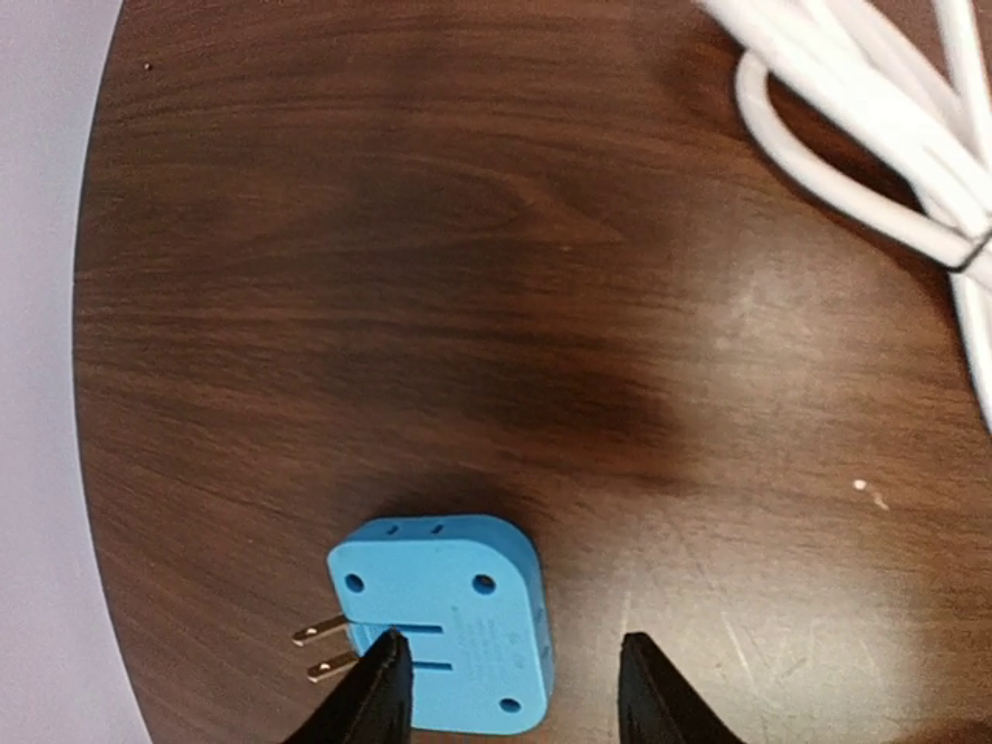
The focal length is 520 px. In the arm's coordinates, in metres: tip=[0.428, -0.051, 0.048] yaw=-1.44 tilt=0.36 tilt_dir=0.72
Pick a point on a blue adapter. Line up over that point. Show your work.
Blue adapter: pixel (444, 619)
Going straight down, the gripper lands at: (537, 595)
Offset right in the picture ~ -0.023 m
Offset up in the picture ~ -0.009 m
Picture right, in the arm's axes = (cos(yaw), sin(yaw)) = (cos(-1.44), sin(-1.44)) = (0.130, -0.991)
Picture up, in the arm's axes = (-sin(yaw), cos(yaw)) = (0.991, 0.130)
Move = offset right * picture right + offset up * picture up = -0.023 * (0.130, -0.991) + (-0.009) * (0.991, 0.130) = (-0.012, 0.022) m
New position = tip + move = (0.428, -0.051) + (-0.012, 0.022) = (0.416, -0.029) m
Length of the move = sqrt((-0.012)**2 + 0.022**2) = 0.025 m
Lined up already (within 0.02 m)? 0.025 >= 0.02, so no
